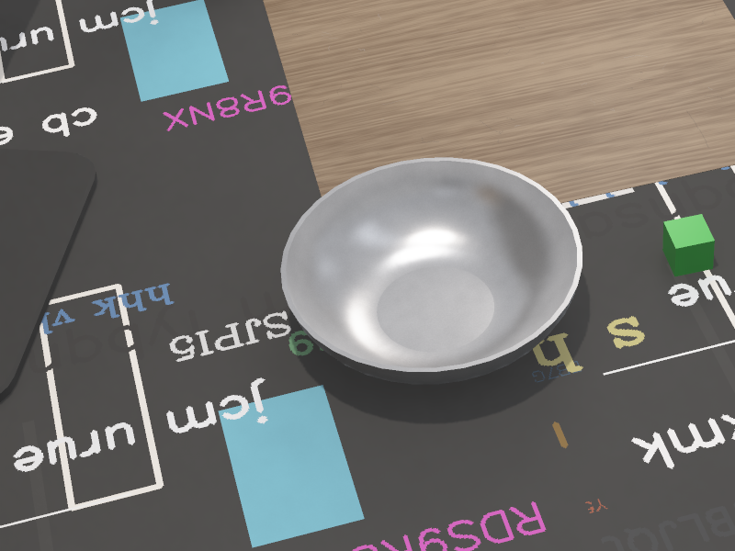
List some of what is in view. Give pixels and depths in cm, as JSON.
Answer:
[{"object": "bowl", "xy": [432, 269], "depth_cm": 107.7}]

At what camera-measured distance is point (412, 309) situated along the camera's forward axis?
1055 mm

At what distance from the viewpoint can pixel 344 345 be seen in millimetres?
1027

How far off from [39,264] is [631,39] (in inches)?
16.82

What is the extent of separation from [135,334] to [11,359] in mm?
74

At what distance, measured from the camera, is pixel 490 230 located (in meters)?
1.082

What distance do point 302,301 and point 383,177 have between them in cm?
10.1

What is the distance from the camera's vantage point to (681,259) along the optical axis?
1.051 meters

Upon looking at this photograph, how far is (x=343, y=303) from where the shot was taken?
1058 millimetres

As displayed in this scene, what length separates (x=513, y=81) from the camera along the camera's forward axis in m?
1.200

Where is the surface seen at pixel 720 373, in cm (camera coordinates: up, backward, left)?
(-5.5, -100.5, -19.8)

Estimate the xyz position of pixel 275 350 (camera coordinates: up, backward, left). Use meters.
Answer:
(-0.044, -1.049, 0.054)

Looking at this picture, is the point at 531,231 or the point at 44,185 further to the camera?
the point at 44,185

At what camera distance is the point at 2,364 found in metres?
1.048

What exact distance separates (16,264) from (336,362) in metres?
0.218

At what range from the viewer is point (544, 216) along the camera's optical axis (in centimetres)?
105.9

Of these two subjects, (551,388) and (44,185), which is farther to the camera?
(44,185)
